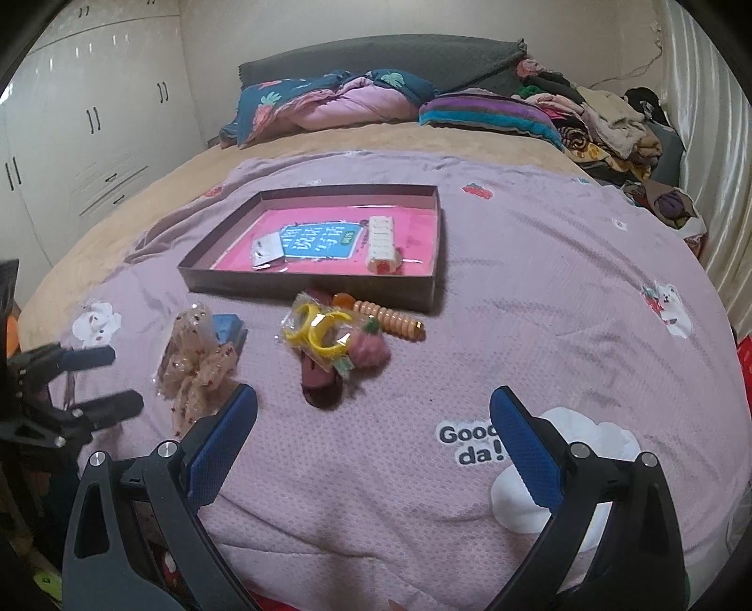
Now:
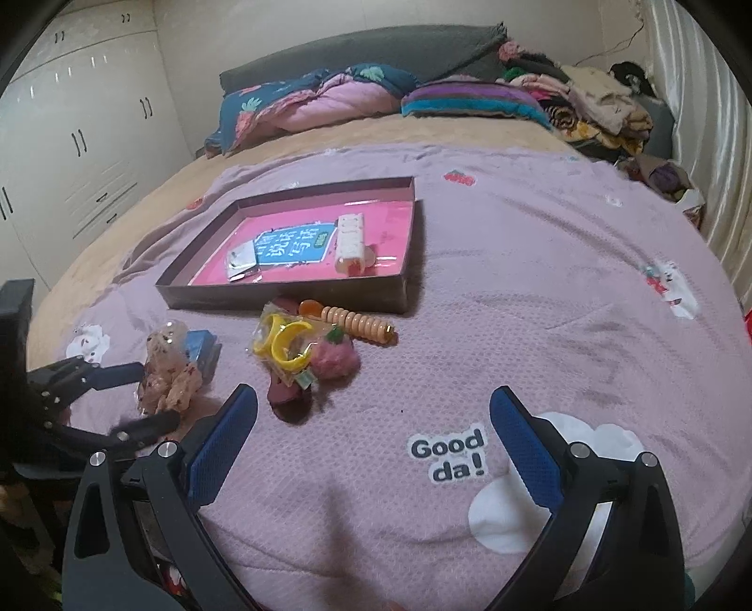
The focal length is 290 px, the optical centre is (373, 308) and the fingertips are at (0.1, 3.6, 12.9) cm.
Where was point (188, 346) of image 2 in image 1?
[216, 329]
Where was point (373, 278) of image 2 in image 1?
[403, 278]
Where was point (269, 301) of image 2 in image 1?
[302, 291]
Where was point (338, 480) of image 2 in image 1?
[370, 462]
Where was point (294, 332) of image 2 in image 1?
[331, 321]
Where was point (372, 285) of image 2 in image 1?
[401, 284]
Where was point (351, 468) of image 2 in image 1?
[383, 451]
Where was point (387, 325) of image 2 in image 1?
[418, 322]
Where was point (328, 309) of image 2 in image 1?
[361, 304]
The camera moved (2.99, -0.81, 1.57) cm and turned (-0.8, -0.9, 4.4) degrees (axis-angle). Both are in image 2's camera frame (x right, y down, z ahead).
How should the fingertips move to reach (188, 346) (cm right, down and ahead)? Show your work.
Match in image 1: (216, 329)
Lens distortion: too large to triangulate
Estimated depth ≈ 22.5 cm
Right of the camera ≈ -17.0 cm
Down from the camera ≈ 3.5 cm
Offset = (right, down, depth) - fingertips = (-17.0, 3.5, 22.5) - (0.1, 3.6, 12.9) = (-17.1, -0.1, 9.6) cm
Would closing now pinch that exact spot? no
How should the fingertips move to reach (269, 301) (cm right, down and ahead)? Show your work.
Match in image 1: (302, 291)
Lens distortion: too large to triangulate
Estimated depth ≈ 25.8 cm
Right of the camera ≈ -9.7 cm
Down from the camera ≈ -0.6 cm
Offset = (right, down, depth) - fingertips = (-9.7, -0.6, 25.8) - (0.1, 3.6, 12.9) = (-9.8, -4.2, 12.9) cm
Would closing now pinch that exact spot? no
